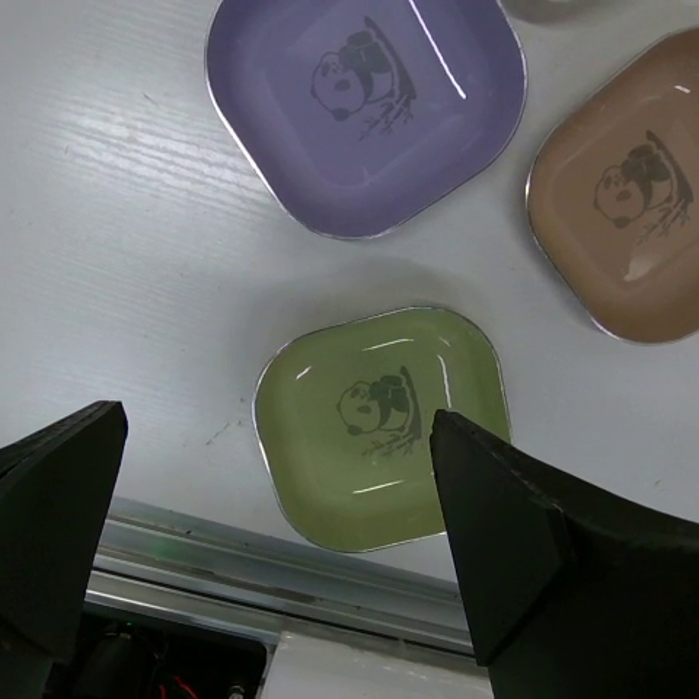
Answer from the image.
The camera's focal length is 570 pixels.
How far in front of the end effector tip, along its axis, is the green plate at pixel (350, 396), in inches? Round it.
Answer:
5 inches more.
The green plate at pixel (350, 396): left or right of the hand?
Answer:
My answer: right.
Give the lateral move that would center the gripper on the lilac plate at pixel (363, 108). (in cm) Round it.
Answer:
Best guess: 4 centimetres to the right.
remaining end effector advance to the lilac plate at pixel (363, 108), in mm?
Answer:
Estimated 225 millimetres.
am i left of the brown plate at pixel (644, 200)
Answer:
yes
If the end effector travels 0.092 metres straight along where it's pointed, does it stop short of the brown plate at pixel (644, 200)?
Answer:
yes
